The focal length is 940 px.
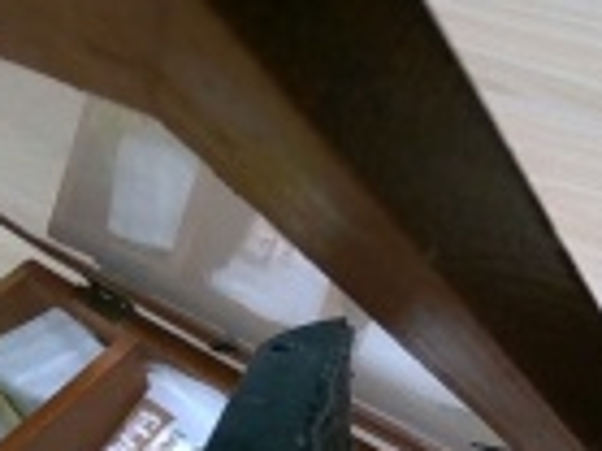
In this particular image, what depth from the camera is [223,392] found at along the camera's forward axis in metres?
0.27

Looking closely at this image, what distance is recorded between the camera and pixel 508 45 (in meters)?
0.46

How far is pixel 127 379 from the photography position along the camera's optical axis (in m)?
0.29

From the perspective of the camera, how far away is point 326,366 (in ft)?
0.29

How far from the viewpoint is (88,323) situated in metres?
0.32

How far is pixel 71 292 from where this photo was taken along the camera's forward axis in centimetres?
32.3

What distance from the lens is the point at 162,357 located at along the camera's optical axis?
291 mm

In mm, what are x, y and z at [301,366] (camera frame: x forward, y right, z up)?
(90, 0, -13)

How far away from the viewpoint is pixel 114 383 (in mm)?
292

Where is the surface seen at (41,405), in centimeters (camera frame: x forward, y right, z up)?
(28.5, -7.5, -5.3)

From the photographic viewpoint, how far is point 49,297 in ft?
1.08
